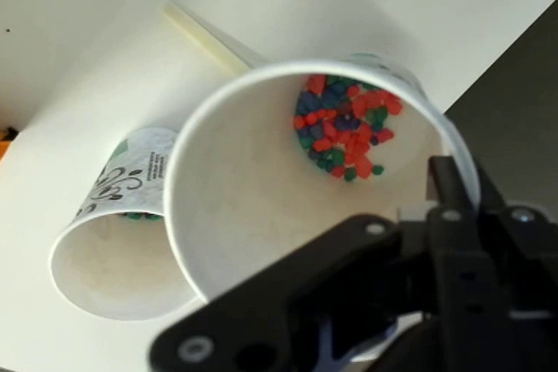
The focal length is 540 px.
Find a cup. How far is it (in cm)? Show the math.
Position in the image: (117, 275)
Endpoints: (107, 162), (127, 320)
Apparent size = sqrt((127 - 107)^2 + (320 - 162)^2) = 159 px
Physical size: about 9.8 cm
Depth = focal length * physical size / apparent size = 540 * 9.8 / 159 = 33.3 cm
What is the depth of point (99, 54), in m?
0.353
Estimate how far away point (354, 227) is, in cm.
12.0
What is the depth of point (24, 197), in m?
0.393
